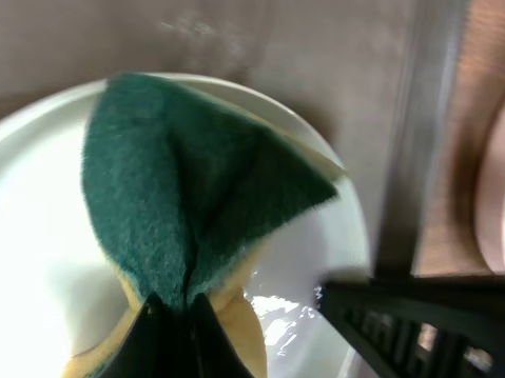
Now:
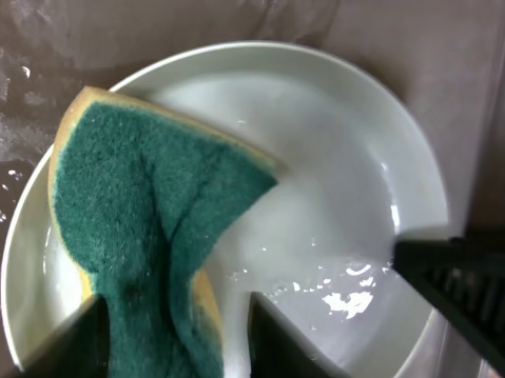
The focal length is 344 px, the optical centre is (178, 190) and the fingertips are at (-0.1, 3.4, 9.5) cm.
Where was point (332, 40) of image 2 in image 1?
[259, 77]
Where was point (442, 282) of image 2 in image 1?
[360, 324]
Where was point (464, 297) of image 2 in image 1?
[380, 339]
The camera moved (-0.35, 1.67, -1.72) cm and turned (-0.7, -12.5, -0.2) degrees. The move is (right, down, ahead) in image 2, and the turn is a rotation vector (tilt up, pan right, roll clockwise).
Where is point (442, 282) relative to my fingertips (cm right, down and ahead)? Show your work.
Same point in image 1: (360, 324)
Lens distortion: small
Without the rotation = (360, 324) rotated by (0.7, 12.5, 0.2) degrees = (469, 341)
Parallax in y = 341 - 282 = 59 px
Pixels from centre = 341 - 190 = 151 px
Depth = (focal length × move down - pixels from centre × move ahead) / parallax = (344 × 1.67 - 151 × (-1.72)) / 59 = (574.48 - (-259.72)) / 59 = 834.2 / 59 = 14.1 cm
Right of the camera ≈ 11.0 cm
Down from the camera ≈ 3.8 cm
From the fingertips = (right, down, depth) - fingertips = (11.0, 3.8, 14.1) - (-0.1, 3.4, 9.5) = (11.1, 0.4, 4.6) cm
Between the fingers? no
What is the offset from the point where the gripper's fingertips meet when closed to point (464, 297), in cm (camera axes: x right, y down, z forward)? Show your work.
Same point in image 1: (380, 339)
Lens distortion: small
Without the rotation = (380, 339) rotated by (0.7, 12.5, 0.2) degrees = (496, 361)
Parallax in y = 361 - 297 = 64 px
Pixels from centre = 361 - 190 = 171 px
Depth = (focal length × move down - pixels from centre × move ahead) / parallax = (344 × 1.67 - 171 × (-1.72)) / 64 = (574.48 - (-294.12)) / 64 = 868.6 / 64 = 13.6 cm
Right of the camera ≈ 11.5 cm
Down from the camera ≈ 4.3 cm
From the fingertips = (right, down, depth) - fingertips = (11.5, 4.3, 13.6) - (-0.1, 3.4, 9.5) = (11.6, 0.9, 4.1) cm
Between the fingers? no
